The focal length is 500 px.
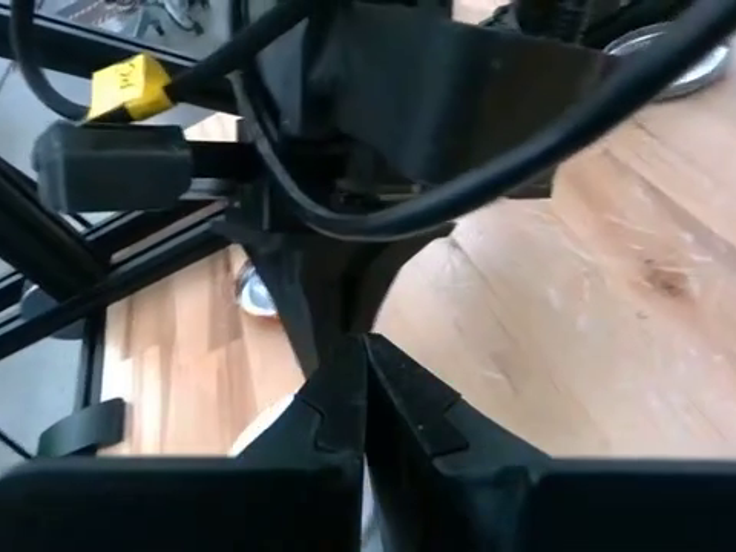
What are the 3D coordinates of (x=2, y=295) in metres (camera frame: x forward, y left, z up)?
(0.356, 0.282, -0.015)

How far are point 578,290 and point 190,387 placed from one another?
0.655 ft

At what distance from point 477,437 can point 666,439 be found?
0.155 m

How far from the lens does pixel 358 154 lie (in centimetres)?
15.0

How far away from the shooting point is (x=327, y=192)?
0.150m

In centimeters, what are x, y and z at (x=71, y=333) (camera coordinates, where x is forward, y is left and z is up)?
(33.0, 20.8, -4.0)

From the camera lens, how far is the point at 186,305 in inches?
12.00

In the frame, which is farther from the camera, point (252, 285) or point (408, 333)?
point (252, 285)

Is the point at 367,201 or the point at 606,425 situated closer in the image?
the point at 367,201

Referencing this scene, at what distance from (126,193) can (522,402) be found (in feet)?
0.548

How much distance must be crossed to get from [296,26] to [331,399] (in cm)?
10.3

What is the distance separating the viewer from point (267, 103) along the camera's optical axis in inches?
5.47

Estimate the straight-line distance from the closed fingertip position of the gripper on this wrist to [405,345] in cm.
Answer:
13.3

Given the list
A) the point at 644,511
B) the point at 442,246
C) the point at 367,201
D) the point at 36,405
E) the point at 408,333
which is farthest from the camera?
the point at 36,405

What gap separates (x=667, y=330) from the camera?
209 mm

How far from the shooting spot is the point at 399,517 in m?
0.075

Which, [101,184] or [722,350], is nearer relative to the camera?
[101,184]

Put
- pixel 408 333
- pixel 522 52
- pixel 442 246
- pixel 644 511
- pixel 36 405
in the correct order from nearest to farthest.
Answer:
pixel 644 511
pixel 522 52
pixel 408 333
pixel 442 246
pixel 36 405

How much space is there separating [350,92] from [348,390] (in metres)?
0.081

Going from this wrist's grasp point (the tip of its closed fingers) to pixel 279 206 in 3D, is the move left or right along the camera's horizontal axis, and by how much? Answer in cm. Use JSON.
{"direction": "left", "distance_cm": 2.7}

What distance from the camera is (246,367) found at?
262 mm

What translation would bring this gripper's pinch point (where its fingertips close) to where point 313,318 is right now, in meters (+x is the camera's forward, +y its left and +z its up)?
(0.061, 0.018, 0.004)

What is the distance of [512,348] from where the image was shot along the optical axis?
223 millimetres

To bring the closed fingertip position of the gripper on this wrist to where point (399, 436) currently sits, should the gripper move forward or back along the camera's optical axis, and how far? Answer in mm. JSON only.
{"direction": "back", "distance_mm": 38}

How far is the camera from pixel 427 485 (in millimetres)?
61

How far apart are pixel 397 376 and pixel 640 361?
158mm

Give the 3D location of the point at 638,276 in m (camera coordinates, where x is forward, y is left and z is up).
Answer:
(0.226, -0.115, 0.000)
